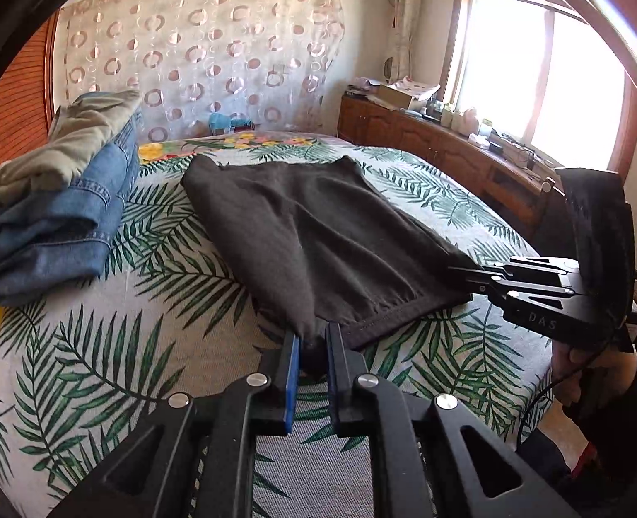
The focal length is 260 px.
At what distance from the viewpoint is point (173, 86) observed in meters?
1.30

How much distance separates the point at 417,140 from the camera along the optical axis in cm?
142.3

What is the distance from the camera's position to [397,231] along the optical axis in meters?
0.21

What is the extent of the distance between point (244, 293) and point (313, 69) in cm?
210.9

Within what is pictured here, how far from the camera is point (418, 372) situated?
13.9cm

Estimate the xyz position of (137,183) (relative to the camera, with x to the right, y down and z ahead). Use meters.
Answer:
(-0.233, -0.101, 0.263)

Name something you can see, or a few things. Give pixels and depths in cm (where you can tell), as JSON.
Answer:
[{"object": "bed", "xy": [113, 364], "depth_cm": 10.8}, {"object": "bright window", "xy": [535, 74]}, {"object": "dark grey pants", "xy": [320, 231], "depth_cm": 19.2}, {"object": "wooden cabinet", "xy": [444, 157], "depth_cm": 128.4}]

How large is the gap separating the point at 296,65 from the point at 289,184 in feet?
6.34

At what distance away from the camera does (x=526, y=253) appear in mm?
276

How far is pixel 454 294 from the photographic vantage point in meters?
0.18

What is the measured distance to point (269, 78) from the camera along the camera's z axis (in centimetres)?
157.5

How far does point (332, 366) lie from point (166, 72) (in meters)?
2.05

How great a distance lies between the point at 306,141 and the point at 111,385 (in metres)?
1.33

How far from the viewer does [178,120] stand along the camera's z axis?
149.5cm

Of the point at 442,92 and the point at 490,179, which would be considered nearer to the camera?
the point at 490,179

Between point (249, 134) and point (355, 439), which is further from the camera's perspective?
point (249, 134)

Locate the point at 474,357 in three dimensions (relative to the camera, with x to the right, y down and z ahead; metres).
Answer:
(0.113, 0.070, 0.151)
